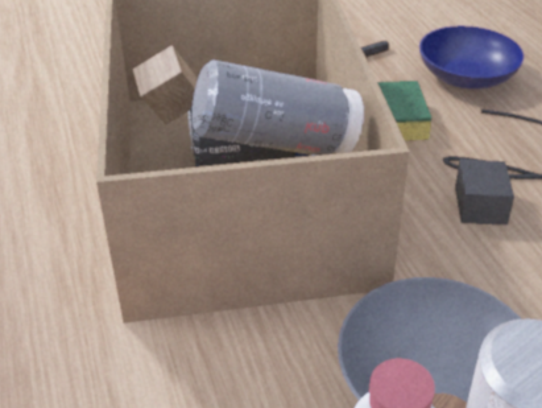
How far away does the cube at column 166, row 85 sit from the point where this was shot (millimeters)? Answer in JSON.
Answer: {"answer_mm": 780}
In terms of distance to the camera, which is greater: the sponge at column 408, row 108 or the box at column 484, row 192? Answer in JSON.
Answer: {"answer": "sponge"}
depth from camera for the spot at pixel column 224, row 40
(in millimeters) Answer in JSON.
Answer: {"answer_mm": 978}
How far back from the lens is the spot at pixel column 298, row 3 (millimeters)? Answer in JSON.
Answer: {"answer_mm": 958}
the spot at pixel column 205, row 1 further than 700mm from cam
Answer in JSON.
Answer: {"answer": true}
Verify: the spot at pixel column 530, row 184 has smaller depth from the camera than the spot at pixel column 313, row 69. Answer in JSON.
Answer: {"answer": true}
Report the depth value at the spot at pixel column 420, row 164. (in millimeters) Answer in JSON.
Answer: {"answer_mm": 914}
